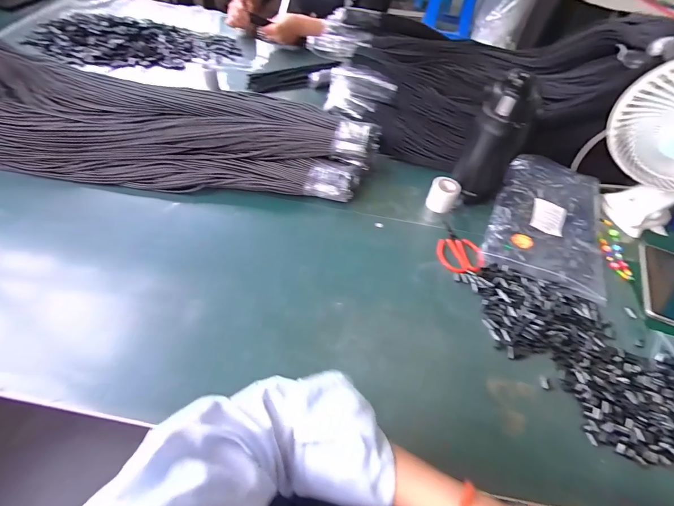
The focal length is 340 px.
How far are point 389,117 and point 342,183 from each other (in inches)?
9.23

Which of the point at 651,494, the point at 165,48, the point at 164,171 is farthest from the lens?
the point at 165,48

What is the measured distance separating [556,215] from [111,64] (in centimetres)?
107.9

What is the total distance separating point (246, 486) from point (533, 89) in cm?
62.5

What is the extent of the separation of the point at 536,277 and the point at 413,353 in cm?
27.7

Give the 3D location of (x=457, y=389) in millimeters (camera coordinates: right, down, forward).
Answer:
(166, 187, 462)

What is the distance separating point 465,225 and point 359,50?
0.418 metres

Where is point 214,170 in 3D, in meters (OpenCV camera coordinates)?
(-0.231, -0.156, 0.636)

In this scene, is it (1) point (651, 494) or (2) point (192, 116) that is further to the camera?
(2) point (192, 116)

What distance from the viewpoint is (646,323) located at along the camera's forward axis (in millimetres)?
552

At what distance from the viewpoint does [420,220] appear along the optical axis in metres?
0.644

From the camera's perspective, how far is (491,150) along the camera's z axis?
603 millimetres

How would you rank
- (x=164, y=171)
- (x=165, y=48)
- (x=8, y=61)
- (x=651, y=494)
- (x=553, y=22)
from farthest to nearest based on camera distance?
(x=553, y=22)
(x=165, y=48)
(x=8, y=61)
(x=164, y=171)
(x=651, y=494)

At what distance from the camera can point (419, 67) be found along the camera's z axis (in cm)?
70.9

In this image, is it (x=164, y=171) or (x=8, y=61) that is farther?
(x=8, y=61)

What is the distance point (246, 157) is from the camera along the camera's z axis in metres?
0.649

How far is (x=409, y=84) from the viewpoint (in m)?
0.715

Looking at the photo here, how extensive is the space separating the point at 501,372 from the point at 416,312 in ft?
0.465

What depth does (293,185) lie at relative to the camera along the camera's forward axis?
63.4cm

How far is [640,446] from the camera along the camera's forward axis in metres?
0.433

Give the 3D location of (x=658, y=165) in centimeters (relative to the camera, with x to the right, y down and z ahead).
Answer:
(51.4, -14.0, 53.8)

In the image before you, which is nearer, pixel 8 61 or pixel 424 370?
pixel 424 370

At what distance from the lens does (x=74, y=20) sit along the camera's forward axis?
87.5cm
